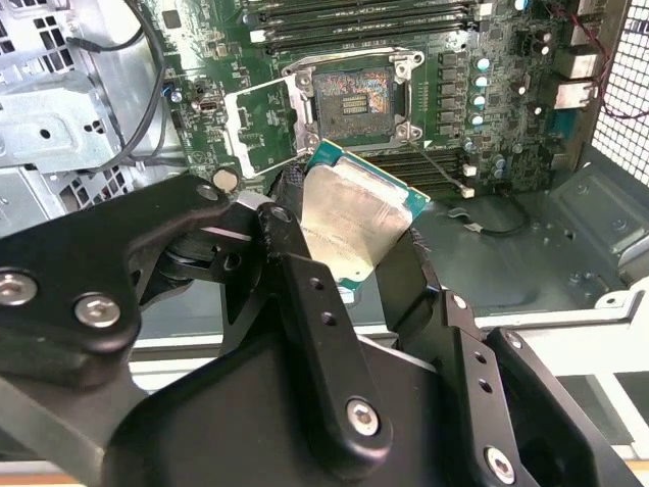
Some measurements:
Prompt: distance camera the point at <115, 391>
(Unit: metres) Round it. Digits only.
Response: 0.06

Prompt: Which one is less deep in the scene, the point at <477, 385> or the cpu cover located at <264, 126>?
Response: point at <477, 385>

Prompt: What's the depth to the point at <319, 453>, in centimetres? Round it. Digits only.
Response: 6

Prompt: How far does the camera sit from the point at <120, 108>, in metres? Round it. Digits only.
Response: 0.32

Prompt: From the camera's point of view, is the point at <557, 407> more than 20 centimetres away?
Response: no

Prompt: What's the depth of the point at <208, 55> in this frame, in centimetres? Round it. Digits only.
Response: 29

